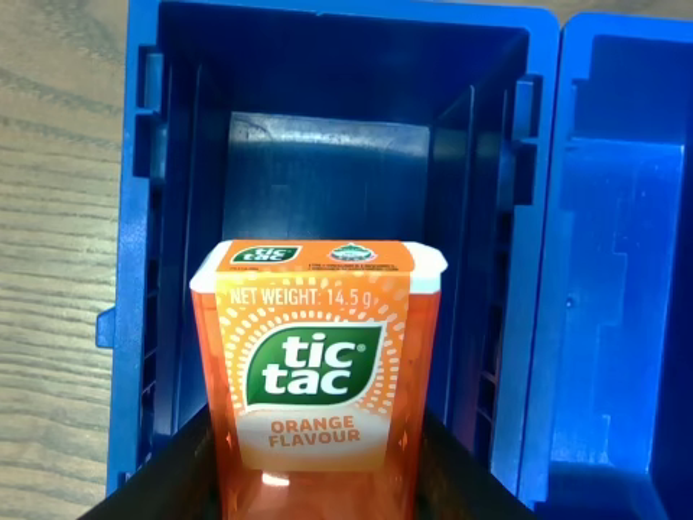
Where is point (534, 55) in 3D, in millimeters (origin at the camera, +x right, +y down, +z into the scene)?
(42, -46, 108)

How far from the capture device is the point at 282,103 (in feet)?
0.55

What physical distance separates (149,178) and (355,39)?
61 mm

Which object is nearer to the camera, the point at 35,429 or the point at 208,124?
the point at 208,124

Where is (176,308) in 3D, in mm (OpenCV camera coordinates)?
(-50, 14, 133)

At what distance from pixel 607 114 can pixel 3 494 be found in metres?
0.28

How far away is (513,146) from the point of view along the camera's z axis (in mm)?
116

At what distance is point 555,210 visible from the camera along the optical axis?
0.11 meters

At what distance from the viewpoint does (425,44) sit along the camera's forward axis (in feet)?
0.39

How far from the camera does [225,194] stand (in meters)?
0.18

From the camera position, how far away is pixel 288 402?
0.241ft

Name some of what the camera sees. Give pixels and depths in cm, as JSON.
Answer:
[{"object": "orange mint box", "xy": [318, 369], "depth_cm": 7.2}]

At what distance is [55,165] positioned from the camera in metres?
0.18

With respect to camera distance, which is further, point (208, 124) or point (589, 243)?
point (589, 243)

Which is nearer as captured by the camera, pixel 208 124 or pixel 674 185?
pixel 208 124

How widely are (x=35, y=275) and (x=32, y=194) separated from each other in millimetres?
34

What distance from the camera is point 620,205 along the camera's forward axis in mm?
193

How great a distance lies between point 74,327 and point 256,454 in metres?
0.15
